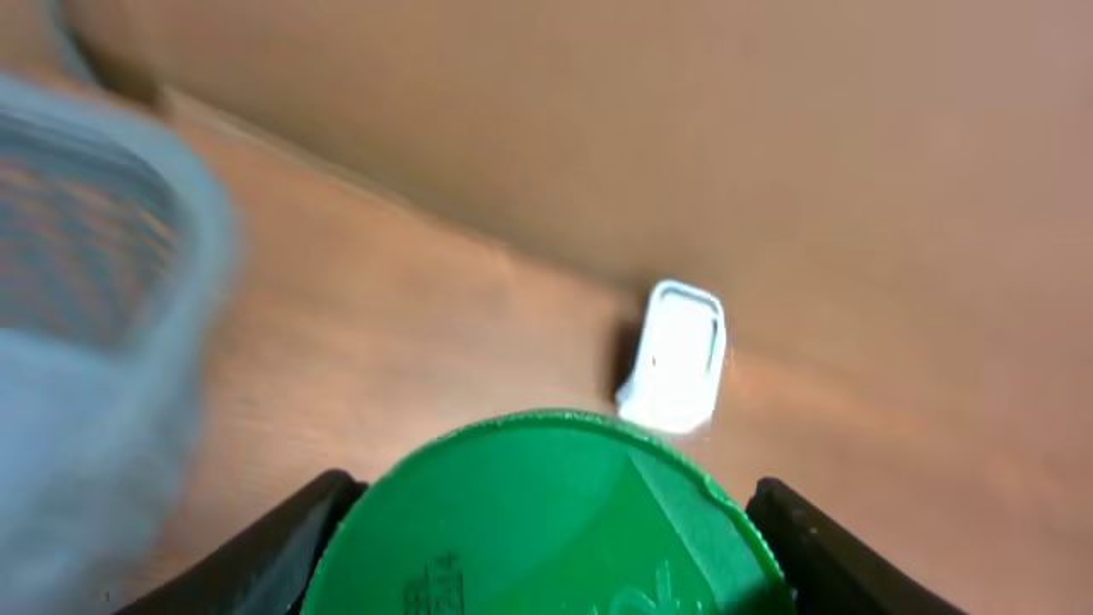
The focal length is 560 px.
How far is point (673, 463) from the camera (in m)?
0.07
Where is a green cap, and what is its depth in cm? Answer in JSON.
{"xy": [543, 518], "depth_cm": 7.3}
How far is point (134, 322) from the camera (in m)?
0.38
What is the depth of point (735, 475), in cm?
61.0
